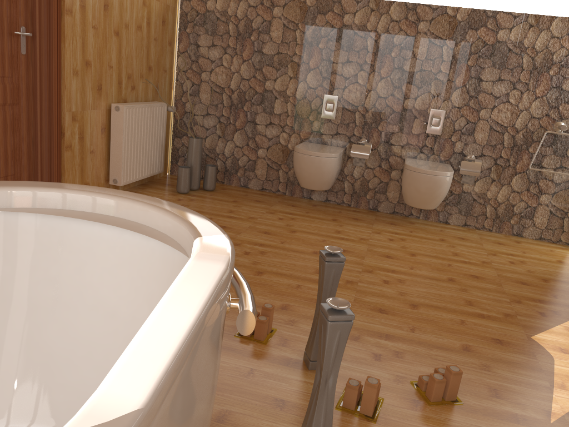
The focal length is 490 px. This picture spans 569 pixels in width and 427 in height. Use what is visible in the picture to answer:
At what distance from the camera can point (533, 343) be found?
2.30 metres

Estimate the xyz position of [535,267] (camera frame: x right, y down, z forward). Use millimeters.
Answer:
(1724, 372, 3379)

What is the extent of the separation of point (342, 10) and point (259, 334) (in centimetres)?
296

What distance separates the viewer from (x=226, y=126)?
14.6 feet

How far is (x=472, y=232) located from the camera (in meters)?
4.05

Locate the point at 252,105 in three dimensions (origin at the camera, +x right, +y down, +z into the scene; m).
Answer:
(-0.28, -0.95, 4.35)

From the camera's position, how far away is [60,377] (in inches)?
52.7

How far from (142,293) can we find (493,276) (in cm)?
248

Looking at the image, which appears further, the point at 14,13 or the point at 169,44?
the point at 169,44

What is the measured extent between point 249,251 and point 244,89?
1.87 metres

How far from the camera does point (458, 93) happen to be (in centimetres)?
393

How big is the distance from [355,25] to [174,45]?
160 centimetres

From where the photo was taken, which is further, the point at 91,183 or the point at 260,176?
the point at 260,176

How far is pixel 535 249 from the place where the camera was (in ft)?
12.5

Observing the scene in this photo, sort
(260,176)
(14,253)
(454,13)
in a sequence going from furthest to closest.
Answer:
(260,176) → (454,13) → (14,253)

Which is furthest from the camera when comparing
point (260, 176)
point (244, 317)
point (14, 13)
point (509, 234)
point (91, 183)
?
point (260, 176)

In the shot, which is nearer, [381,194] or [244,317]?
[244,317]

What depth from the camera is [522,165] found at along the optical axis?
3.94m

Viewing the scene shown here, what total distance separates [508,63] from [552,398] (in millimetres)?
2759

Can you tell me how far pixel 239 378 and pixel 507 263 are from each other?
237cm

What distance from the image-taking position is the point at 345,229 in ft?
12.1

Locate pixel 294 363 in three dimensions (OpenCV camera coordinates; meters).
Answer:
(0.04, 0.58, 1.90)

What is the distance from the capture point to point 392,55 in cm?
398
